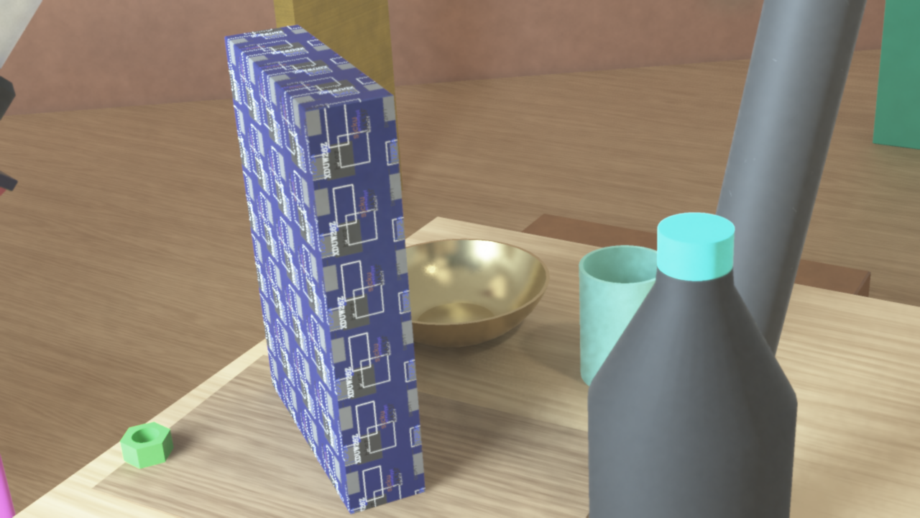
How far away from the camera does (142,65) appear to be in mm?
4283

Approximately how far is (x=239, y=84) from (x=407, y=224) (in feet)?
7.92

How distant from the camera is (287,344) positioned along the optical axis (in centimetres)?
92.0

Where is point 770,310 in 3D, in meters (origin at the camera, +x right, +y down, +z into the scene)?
(0.176, 0.029, 0.707)

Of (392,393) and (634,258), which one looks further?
(634,258)

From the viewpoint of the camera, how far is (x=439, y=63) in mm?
4362

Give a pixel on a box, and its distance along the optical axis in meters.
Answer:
[330,257], 0.771 meters

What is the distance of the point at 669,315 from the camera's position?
19.72 inches

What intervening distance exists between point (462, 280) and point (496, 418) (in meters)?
0.21

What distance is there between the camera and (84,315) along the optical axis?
291.4 centimetres

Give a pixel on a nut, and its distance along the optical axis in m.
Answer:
(146, 444), 0.912 m

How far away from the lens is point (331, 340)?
79.3 cm

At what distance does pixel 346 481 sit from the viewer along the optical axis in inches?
33.13

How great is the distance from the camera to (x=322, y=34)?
3.05 metres

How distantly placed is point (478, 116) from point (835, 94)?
11.143ft

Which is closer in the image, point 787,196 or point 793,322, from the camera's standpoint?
point 787,196

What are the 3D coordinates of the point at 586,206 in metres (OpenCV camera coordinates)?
(0.338, -0.141, 3.334)

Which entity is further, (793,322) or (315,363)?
(793,322)

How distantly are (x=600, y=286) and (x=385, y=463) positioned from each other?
21.6 cm
